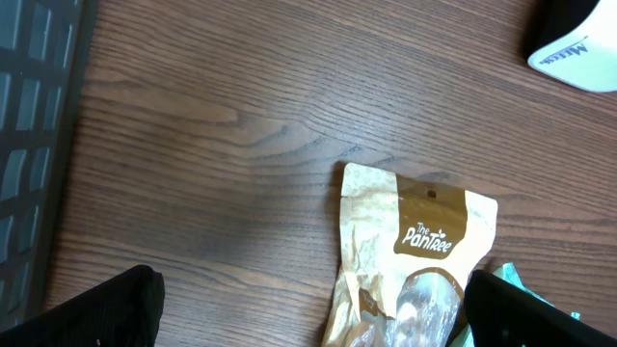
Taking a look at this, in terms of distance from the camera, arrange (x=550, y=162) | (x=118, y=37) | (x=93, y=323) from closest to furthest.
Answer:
1. (x=93, y=323)
2. (x=118, y=37)
3. (x=550, y=162)

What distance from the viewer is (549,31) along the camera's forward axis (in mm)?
245

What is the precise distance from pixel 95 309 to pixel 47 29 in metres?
0.164

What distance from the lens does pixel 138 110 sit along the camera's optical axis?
233 millimetres

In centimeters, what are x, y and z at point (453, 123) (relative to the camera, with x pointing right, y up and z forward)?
(12.4, 4.4, 26.9)

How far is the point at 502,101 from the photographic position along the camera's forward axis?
274 millimetres

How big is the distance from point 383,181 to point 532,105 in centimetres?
16.2

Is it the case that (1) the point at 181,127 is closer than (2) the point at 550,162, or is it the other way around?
(1) the point at 181,127

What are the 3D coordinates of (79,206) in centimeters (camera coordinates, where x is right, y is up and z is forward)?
(-17.4, -2.4, 23.4)

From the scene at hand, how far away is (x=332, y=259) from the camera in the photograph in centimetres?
26.7

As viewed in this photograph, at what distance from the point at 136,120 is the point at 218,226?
3.99 inches

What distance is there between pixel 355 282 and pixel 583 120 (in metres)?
0.260

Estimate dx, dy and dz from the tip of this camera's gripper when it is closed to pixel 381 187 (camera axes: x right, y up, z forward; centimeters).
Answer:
(5.6, 2.4, 14.5)

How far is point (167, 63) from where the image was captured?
0.762 ft

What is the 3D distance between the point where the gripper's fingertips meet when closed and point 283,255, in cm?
17.0

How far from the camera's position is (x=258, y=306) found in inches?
10.33

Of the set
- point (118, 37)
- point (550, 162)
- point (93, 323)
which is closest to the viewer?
point (93, 323)

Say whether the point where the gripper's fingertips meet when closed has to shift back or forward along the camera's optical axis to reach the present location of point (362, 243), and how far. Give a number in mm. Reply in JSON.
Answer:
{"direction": "forward", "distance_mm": 132}

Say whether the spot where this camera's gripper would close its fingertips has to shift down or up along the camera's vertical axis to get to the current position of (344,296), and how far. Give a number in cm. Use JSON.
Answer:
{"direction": "down", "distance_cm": 6.7}

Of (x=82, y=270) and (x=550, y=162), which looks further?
(x=550, y=162)

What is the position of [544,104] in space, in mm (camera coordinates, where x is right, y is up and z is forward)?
(211, 63, 279)

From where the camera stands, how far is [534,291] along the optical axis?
30.0cm

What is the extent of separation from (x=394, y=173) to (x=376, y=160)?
1.9 centimetres

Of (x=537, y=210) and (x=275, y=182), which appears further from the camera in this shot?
(x=537, y=210)

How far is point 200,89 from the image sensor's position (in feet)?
0.779

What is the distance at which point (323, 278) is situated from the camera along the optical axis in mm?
268

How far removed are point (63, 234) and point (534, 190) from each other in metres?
0.400
